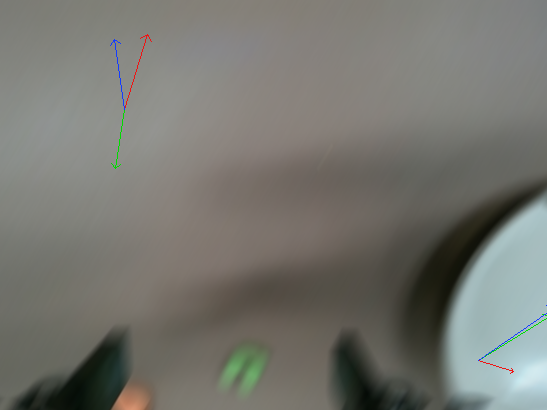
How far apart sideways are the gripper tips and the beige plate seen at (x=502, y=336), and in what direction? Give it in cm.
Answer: right by 17.8
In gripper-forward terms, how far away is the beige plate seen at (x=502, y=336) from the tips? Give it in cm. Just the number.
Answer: 6.8
